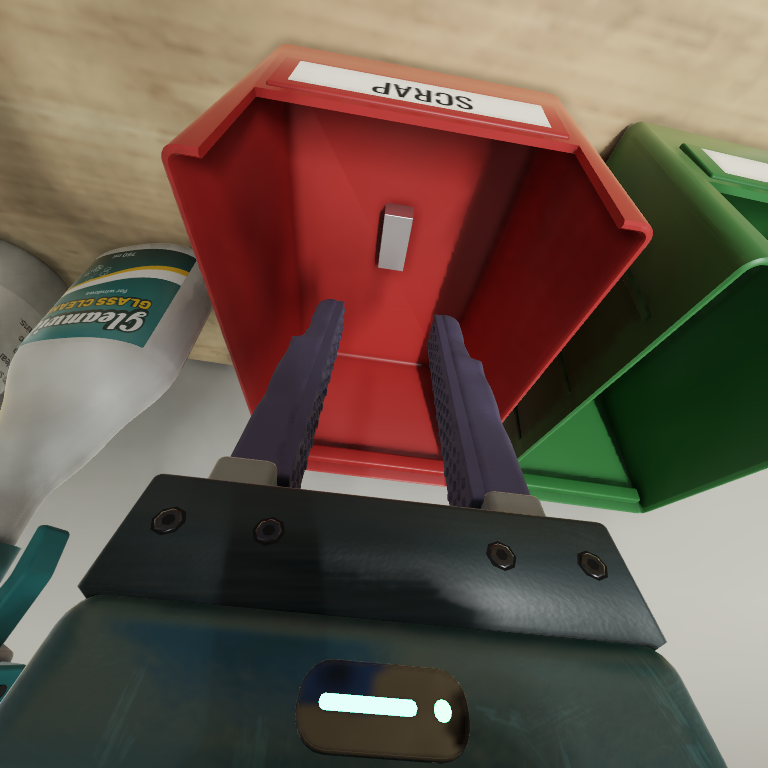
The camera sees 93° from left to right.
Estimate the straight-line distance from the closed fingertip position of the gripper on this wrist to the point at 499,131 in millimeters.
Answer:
87

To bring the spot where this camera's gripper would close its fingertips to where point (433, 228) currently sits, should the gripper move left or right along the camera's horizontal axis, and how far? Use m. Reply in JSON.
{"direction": "right", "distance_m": 0.032}

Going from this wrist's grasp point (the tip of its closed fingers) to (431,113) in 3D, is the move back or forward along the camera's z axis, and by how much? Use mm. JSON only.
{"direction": "back", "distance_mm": 26}

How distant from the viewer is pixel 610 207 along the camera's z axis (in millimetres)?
117

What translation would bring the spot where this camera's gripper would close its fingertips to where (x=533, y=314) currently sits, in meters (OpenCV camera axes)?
(0.073, -0.007, 0.015)

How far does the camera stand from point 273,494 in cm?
6.1

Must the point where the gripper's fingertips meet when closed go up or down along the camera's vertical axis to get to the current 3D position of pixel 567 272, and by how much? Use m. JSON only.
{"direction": "up", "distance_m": 0.020}

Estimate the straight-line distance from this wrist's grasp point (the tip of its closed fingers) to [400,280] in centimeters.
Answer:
12.7

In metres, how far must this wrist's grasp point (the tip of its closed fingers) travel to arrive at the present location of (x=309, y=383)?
0.069

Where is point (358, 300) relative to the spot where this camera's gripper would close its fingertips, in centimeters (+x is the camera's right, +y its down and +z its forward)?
(-2.3, -4.2, 13.5)

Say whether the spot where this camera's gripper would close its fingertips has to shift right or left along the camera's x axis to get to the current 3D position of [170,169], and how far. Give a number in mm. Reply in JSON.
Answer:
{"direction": "left", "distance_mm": 64}

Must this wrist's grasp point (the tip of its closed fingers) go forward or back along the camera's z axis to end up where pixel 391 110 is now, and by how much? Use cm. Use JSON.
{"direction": "back", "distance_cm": 2.8}

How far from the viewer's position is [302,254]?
0.880ft

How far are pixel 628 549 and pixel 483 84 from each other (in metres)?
0.404

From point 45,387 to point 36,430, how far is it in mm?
27

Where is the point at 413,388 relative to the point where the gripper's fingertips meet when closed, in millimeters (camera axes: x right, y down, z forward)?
(27, 32, 181)

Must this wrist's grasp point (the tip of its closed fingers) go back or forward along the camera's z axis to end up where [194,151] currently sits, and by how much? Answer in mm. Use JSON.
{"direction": "back", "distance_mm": 65}

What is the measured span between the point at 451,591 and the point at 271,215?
8.00 inches

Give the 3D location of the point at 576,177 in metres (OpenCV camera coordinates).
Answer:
(0.083, -0.089, 0.155)

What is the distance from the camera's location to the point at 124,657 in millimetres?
41
